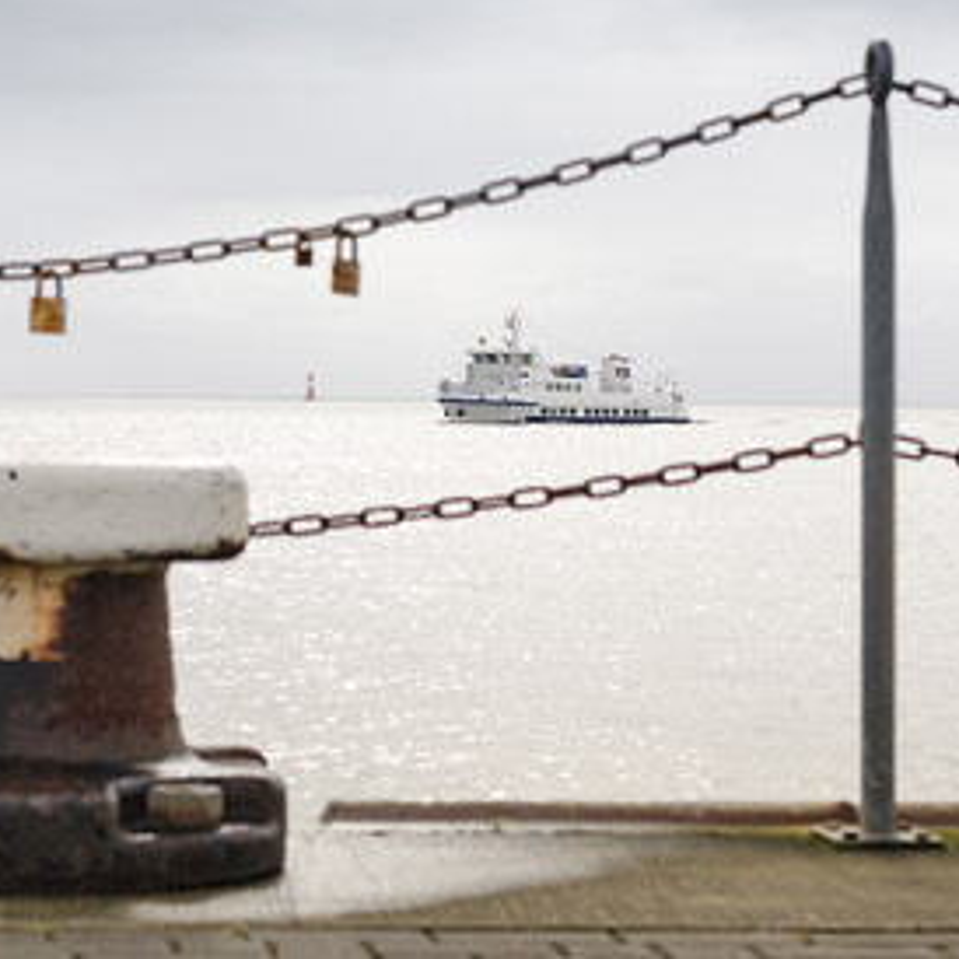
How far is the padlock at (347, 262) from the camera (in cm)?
561.9
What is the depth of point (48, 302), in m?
5.70
